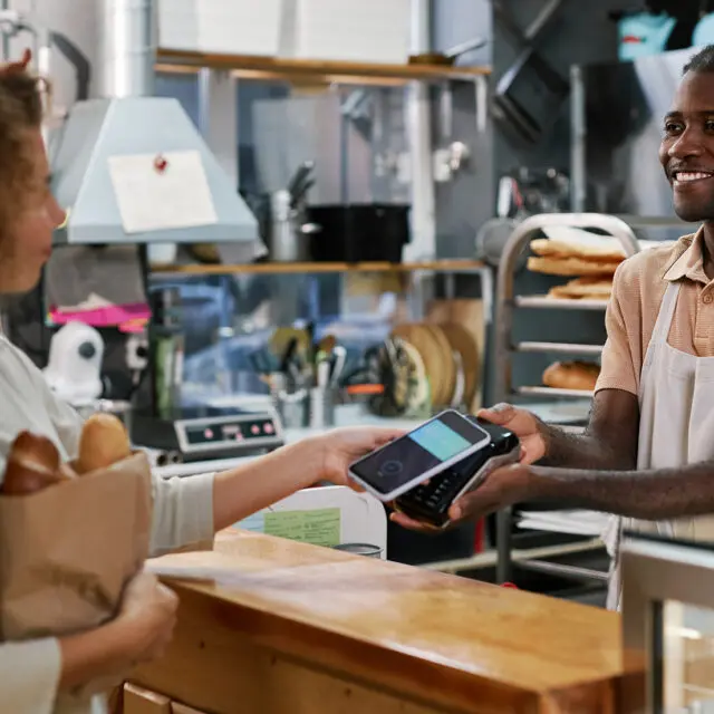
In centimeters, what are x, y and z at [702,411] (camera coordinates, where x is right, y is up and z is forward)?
(53, -8, 206)

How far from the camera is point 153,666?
65.7 inches

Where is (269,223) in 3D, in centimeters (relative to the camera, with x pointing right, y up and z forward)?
(-28, 43, 436)

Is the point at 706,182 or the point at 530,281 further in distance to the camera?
the point at 530,281

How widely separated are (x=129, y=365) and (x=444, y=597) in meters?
2.64

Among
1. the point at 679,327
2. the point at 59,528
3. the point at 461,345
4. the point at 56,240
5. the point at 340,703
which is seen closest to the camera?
the point at 59,528

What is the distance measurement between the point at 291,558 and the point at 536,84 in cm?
338

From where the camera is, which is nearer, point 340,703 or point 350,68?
point 340,703

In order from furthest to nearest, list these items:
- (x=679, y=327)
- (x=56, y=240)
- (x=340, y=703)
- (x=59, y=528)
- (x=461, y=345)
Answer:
(x=461, y=345) > (x=56, y=240) > (x=679, y=327) > (x=340, y=703) > (x=59, y=528)

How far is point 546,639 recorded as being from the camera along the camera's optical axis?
4.44ft

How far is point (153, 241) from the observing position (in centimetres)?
374

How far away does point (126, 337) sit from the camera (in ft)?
13.3

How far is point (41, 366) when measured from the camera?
3.98 metres

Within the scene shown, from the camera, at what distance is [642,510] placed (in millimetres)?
1864

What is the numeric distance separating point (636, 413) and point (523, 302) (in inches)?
74.4

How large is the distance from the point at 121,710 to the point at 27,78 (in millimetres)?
860

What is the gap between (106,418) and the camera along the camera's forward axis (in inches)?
51.7

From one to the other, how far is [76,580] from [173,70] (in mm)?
3304

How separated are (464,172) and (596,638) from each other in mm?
3613

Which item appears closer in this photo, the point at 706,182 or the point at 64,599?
the point at 64,599

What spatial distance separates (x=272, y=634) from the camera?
1.47 metres

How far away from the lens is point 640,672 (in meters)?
1.23

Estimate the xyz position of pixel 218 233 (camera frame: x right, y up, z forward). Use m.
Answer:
(-0.40, 0.35, 3.84)
